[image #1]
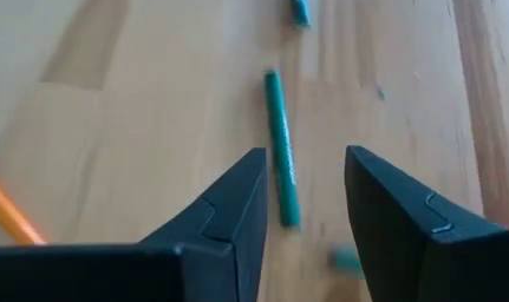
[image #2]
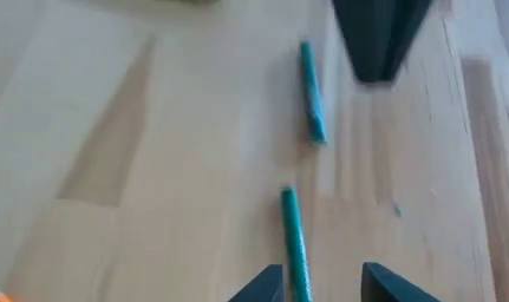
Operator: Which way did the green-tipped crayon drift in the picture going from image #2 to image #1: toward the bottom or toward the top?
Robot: Toward the top.
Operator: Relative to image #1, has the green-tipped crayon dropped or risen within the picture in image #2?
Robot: Dropped.
